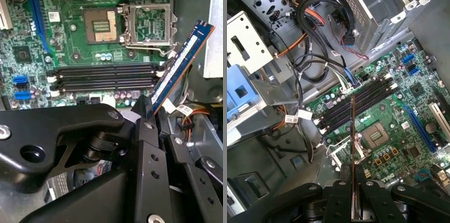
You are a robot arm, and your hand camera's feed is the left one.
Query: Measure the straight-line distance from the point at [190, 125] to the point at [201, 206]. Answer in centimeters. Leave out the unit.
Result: 28.2
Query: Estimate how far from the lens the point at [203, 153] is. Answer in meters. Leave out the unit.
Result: 0.316
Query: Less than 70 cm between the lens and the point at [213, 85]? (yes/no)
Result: yes
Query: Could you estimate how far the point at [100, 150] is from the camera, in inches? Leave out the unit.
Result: 4.3
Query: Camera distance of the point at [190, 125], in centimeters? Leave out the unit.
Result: 34.2
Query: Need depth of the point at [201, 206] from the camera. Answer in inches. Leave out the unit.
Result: 2.9
